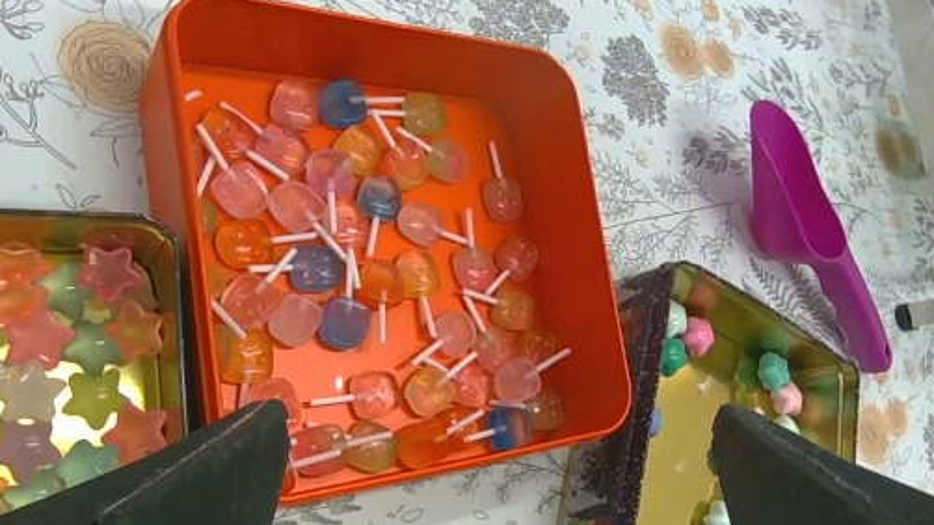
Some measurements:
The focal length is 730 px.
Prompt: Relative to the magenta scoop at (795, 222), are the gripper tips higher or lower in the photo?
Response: lower

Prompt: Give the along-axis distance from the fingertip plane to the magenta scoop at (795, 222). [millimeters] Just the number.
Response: 268

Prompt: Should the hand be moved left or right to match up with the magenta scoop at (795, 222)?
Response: right

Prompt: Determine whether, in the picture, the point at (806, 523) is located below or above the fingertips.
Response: below

